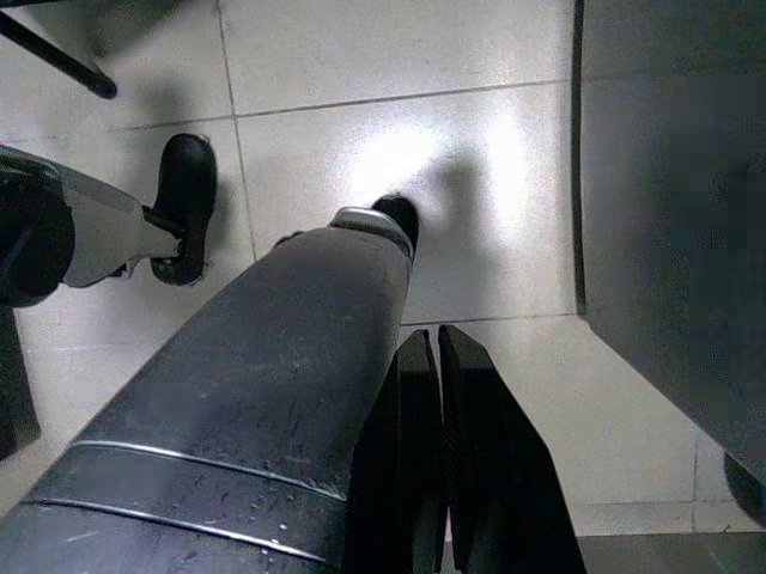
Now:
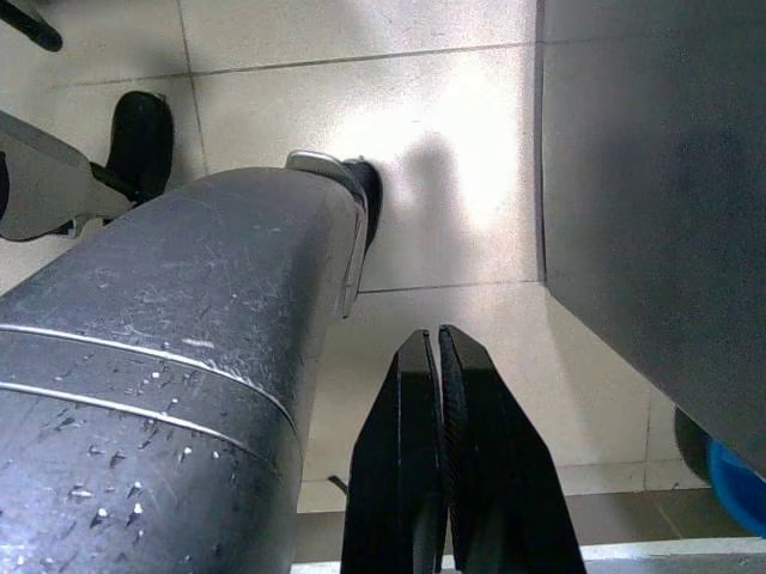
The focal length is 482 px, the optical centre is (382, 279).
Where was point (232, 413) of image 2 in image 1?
[333, 535]
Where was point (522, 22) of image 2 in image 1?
[558, 59]
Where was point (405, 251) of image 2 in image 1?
[441, 285]
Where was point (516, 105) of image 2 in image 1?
[552, 140]
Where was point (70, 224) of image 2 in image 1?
[123, 266]
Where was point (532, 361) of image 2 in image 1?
[571, 396]
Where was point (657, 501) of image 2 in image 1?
[709, 545]
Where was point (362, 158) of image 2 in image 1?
[398, 193]
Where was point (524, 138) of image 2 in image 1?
[561, 172]
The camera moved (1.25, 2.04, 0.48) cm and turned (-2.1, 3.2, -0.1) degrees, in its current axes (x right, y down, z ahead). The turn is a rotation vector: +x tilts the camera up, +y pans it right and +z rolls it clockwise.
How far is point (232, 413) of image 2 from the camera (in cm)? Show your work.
Match in image 1: (333, 535)
Lens distortion: small
With the camera's turn undone = (333, 535) rotated by (2.1, -3.2, 0.1) degrees = (306, 514)
Parallax in y = 514 - 413 = 101 px
Pixels from centre = 514 - 279 = 235 px
Depth = (focal length · move down - pixels from centre · move ahead) / parallax = (482 · 2.04 - 235 · 0.48) / 101 = (983.28 - 112.8) / 101 = 870.48 / 101 = 8.6 cm
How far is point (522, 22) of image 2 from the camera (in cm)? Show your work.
Match in image 1: (558, 59)
Lens distortion: small
With the camera's turn undone = (558, 59) rotated by (2.1, -3.2, 0.1) degrees = (531, 42)
Parallax in y = 42 - 22 = 20 px
Pixels from centre = 42 - 279 = -237 px
Depth = (focal length · move down - pixels from centre · move ahead) / parallax = (482 · 2.04 - (-237) · 0.48) / 20 = (983.28 - (-113.76)) / 20 = 1097.04 / 20 = 54.9 cm
